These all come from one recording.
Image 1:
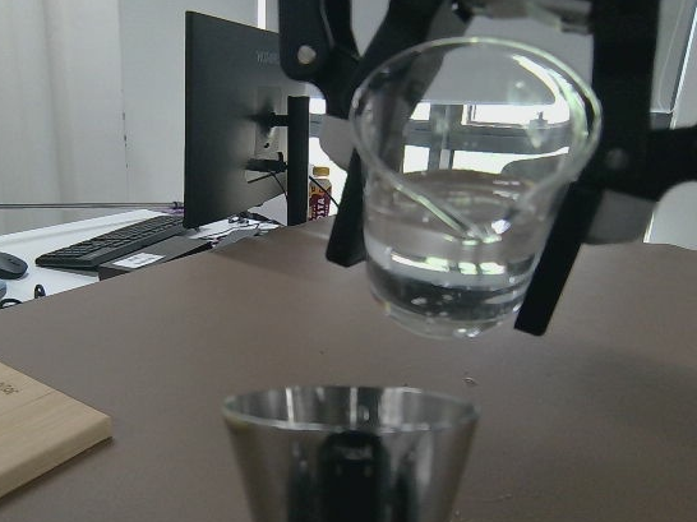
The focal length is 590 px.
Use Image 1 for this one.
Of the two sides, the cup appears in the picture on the right.
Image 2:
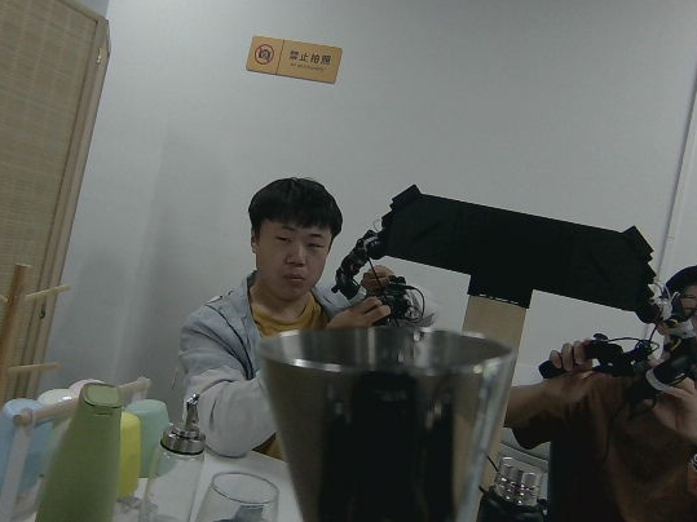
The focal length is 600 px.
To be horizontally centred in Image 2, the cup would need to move right.
